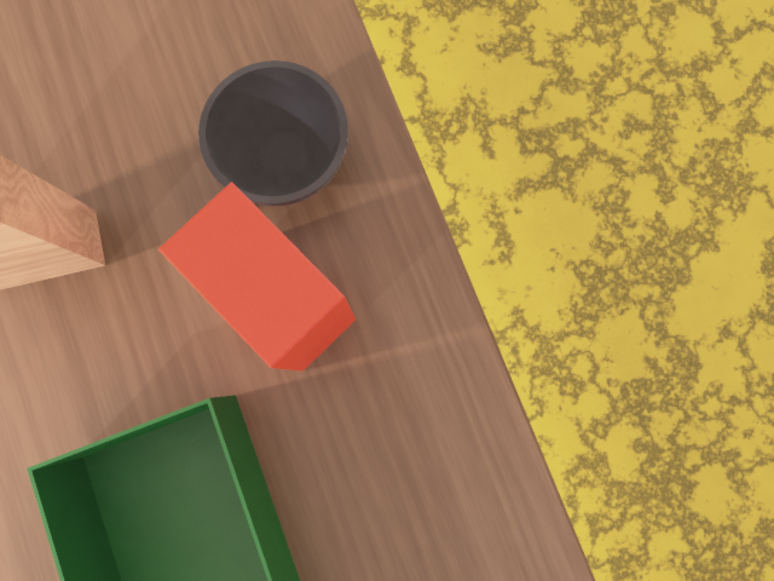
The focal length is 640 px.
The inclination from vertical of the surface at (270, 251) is 90°.
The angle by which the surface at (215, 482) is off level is 0°.
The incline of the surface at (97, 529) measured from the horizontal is 90°.
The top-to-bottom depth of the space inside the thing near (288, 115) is 4cm.
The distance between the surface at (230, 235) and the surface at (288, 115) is 13cm.
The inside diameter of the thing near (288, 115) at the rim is 7cm.
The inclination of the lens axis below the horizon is 82°.
